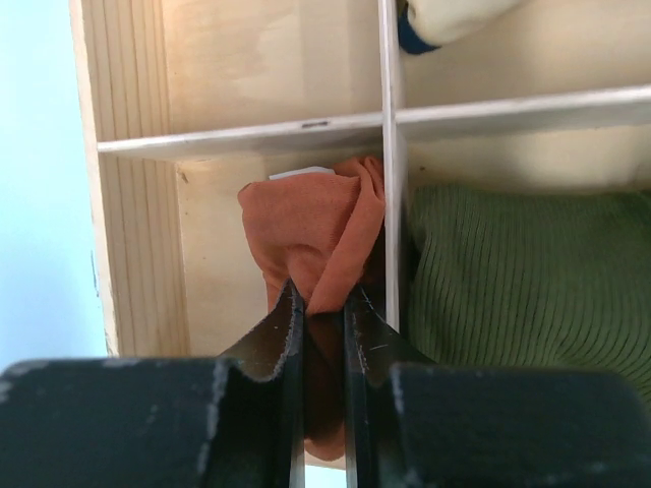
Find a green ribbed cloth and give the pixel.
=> [509, 276]
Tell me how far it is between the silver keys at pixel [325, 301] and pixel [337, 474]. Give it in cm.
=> This photo doesn't show any silver keys.
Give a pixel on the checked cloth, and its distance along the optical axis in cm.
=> There isn't a checked cloth in this view.
